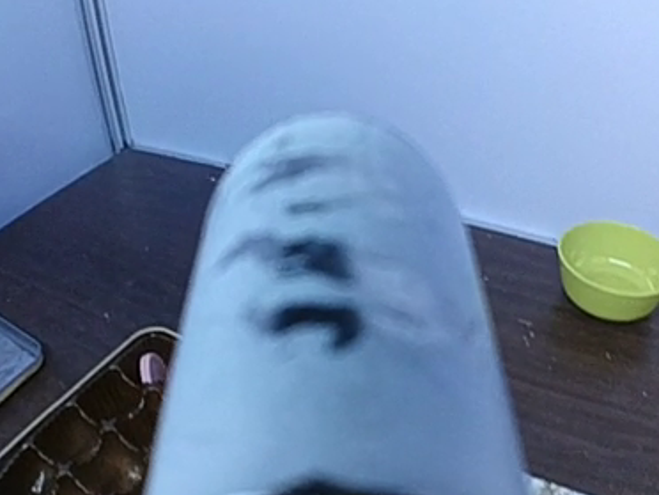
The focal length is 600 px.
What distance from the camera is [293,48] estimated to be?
26.45 inches

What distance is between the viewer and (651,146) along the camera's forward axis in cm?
51.5

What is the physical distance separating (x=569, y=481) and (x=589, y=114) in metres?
0.35

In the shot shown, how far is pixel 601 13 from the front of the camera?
0.48 m

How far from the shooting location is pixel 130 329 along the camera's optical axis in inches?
20.76

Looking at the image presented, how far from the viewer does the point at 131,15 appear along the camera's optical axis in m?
0.77

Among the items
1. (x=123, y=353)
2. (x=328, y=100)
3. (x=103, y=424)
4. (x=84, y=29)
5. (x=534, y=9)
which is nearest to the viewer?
(x=103, y=424)

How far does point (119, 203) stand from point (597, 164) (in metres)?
0.56

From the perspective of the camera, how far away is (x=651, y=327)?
1.579 feet

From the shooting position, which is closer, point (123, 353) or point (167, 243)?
point (123, 353)

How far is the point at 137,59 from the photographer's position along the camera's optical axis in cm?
81.1

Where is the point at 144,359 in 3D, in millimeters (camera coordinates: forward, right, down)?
(427, -138, 82)

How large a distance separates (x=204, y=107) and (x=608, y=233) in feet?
1.76

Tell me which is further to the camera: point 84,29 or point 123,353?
point 84,29

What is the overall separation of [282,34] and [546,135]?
0.32m

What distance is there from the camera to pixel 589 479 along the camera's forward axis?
14.26 inches

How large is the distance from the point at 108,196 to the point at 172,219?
0.13 metres

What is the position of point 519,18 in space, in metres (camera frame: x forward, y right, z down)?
(0.524, 0.179, -0.218)

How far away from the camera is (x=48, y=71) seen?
2.524ft

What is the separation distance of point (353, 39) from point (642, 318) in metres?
0.41

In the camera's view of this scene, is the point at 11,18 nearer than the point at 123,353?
No

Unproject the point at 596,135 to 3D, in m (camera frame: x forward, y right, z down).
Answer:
(0.542, 0.259, -0.111)

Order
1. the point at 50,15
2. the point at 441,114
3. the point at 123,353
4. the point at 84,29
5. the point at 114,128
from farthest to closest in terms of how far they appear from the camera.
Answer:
1. the point at 114,128
2. the point at 84,29
3. the point at 50,15
4. the point at 441,114
5. the point at 123,353
